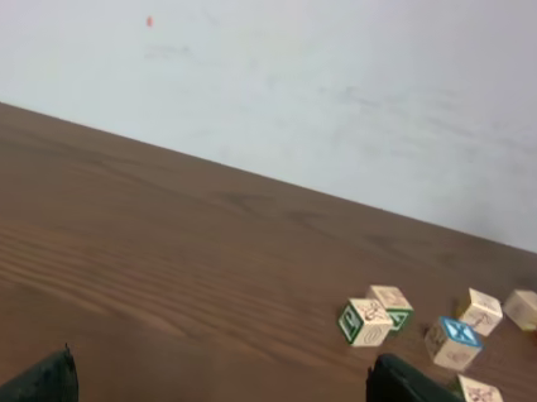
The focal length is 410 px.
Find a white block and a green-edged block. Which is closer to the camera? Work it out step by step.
White block: pixel (480, 315), depth ≈ 39.6 cm
Green-edged block: pixel (351, 322), depth ≈ 35.1 cm
Compare the depths: 35.1 < 39.6
Answer: green-edged block
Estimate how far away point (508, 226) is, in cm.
59.2
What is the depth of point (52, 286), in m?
0.330
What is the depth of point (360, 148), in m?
0.566
